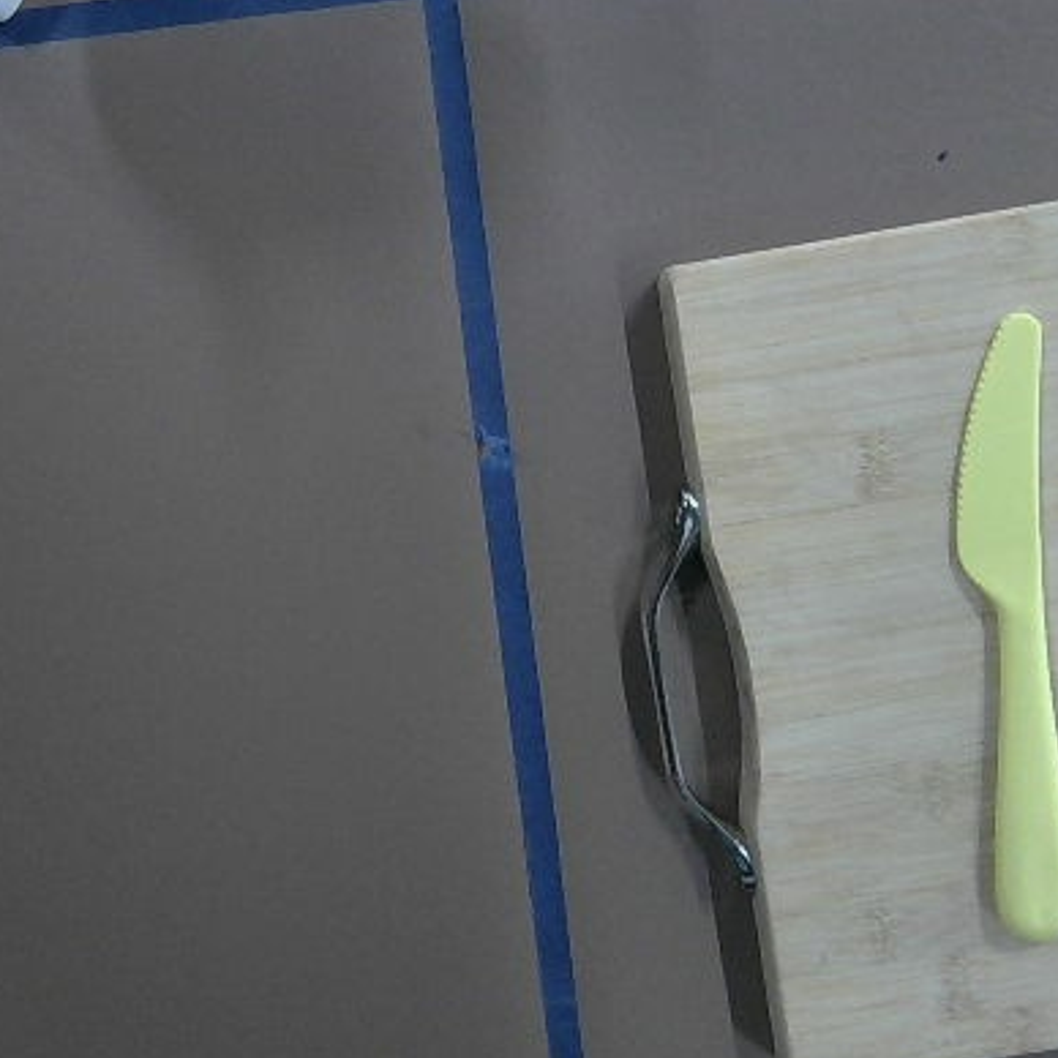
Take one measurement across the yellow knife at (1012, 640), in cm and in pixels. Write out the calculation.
Real span ≈ 16.9 cm
Edges: (992, 343), (1033, 939)
Span in the image = sqrt((1033 - 992)^2 + (939 - 343)^2) = 597 px
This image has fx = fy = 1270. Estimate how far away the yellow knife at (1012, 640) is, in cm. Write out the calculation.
Depth = focal length * real span / span in the image = 1270 * 16.9 / 597 = 36.0 cm
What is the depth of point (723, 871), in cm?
37.0
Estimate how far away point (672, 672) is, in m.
0.37
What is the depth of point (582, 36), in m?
0.36
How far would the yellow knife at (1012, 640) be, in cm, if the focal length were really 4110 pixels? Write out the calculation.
Depth = focal length * real span / span in the image = 4110 * 16.9 / 597 = 116.3 cm
